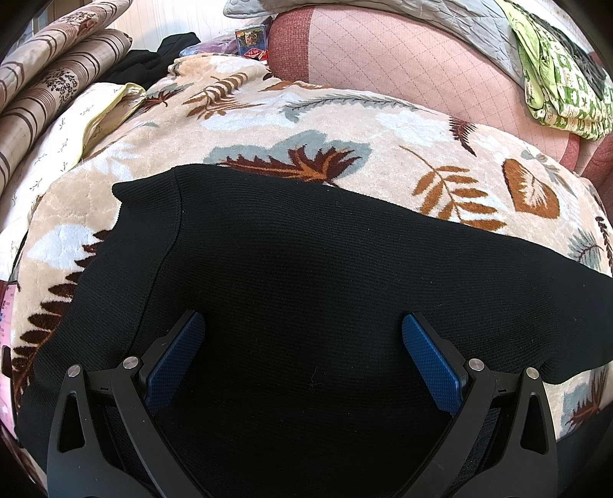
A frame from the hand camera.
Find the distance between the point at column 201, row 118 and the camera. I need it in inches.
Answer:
9.6 inches
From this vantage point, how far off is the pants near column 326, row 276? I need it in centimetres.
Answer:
11.0 centimetres
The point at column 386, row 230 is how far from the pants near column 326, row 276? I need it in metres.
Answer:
0.046 metres
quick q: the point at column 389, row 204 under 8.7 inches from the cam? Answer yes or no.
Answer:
Yes
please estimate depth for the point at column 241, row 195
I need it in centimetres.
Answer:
12.5 centimetres
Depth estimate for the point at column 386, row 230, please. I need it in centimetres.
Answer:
12.7 centimetres
